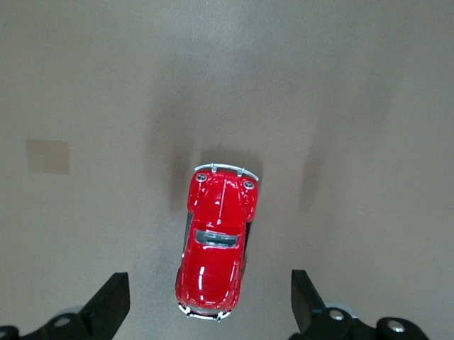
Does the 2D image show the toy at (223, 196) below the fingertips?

no

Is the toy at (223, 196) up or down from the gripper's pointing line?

up

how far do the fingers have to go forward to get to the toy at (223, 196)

~14 mm

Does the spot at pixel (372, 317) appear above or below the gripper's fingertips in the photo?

below

